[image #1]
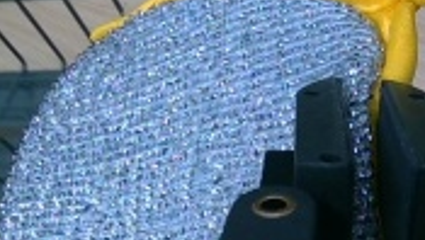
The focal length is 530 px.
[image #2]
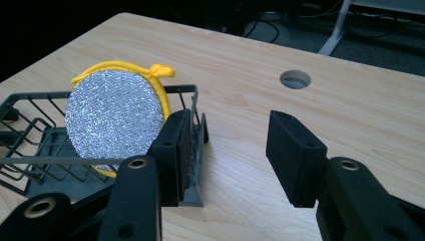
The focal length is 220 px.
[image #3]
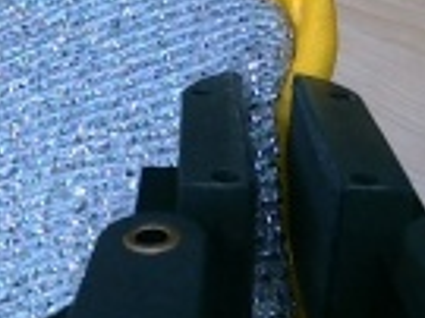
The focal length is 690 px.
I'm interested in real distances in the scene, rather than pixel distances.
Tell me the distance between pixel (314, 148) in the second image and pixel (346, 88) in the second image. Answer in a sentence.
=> Between pixel (314, 148) in the second image and pixel (346, 88) in the second image, the distance is 32.2 centimeters.
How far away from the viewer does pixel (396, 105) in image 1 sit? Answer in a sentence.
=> In camera coordinates, pixel (396, 105) in image 1 has a depth of 8.8 centimeters.
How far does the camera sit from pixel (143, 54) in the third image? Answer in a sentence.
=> Pixel (143, 54) in the third image appears at a camera distance of 10.7 centimeters.
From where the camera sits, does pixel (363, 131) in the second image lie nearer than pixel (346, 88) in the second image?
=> yes
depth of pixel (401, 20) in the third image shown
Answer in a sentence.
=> Pixel (401, 20) in the third image shown sits 33.8 centimeters from the camera.
